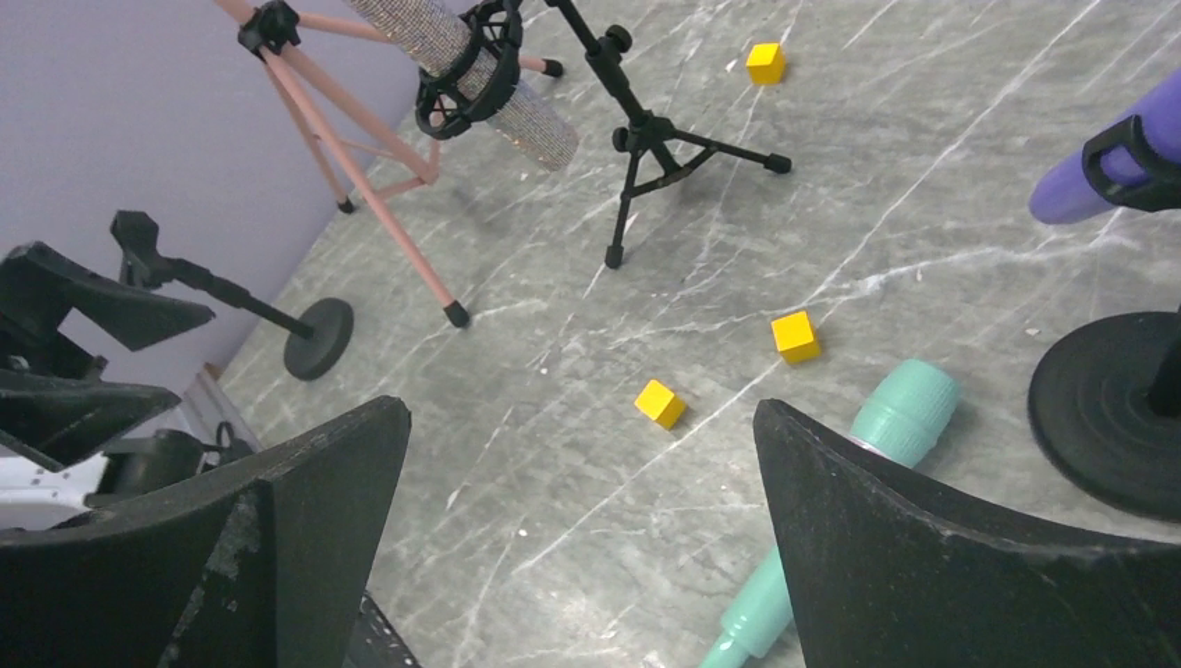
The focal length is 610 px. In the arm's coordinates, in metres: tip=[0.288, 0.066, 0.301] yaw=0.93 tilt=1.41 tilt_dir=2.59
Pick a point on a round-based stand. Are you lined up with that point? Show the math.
Round-based stand: pixel (1105, 386)
Going straight down, the gripper lands at: (821, 567)
Error right in the picture ~ 0.169 m
Error up in the picture ~ 0.080 m
Picture right, in the arm's axes = (cos(yaw), sin(yaw)) = (cos(0.93), sin(0.93)) = (0.598, 0.802)
Picture up, in the arm's axes = (-sin(yaw), cos(yaw)) = (-0.802, 0.598)
Move = error right * picture right + error up * picture up = 0.169 * (0.598, 0.802) + 0.080 * (-0.802, 0.598) = (0.037, 0.183) m
Goal = tip + move = (0.288, 0.066) + (0.037, 0.183) = (0.325, 0.249) m
Distance to move = sqrt(0.037**2 + 0.183**2) = 0.187 m
Lined up (within 0.02 m)? 0.187 >= 0.02, so no
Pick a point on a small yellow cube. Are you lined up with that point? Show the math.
Small yellow cube: pixel (658, 402)
Going straight down, the gripper lands at: (821, 567)
Error right in the picture ~ -0.095 m
Error up in the picture ~ 0.119 m
Picture right, in the arm's axes = (cos(yaw), sin(yaw)) = (cos(0.93), sin(0.93)) = (0.598, 0.802)
Picture up, in the arm's axes = (-sin(yaw), cos(yaw)) = (-0.802, 0.598)
Move = error right * picture right + error up * picture up = -0.095 * (0.598, 0.802) + 0.119 * (-0.802, 0.598) = (-0.152, -0.005) m
Goal = tip + move = (0.288, 0.066) + (-0.152, -0.005) = (0.136, 0.061) m
Distance to move = sqrt((-0.152)**2 + (-0.005)**2) = 0.152 m
Lined up (within 0.02 m)? 0.152 >= 0.02, so no
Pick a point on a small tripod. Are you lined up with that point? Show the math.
Small tripod: pixel (637, 139)
Going straight down, the gripper lands at: (821, 567)
Error right in the picture ~ -0.077 m
Error up in the picture ~ 0.329 m
Picture right, in the arm's axes = (cos(yaw), sin(yaw)) = (cos(0.93), sin(0.93)) = (0.598, 0.802)
Picture up, in the arm's axes = (-sin(yaw), cos(yaw)) = (-0.802, 0.598)
Move = error right * picture right + error up * picture up = -0.077 * (0.598, 0.802) + 0.329 * (-0.802, 0.598) = (-0.310, 0.135) m
Goal = tip + move = (0.288, 0.066) + (-0.310, 0.135) = (-0.022, 0.201) m
Distance to move = sqrt((-0.310)**2 + 0.135**2) = 0.338 m
Lined up (within 0.02 m)? 0.338 >= 0.02, so no
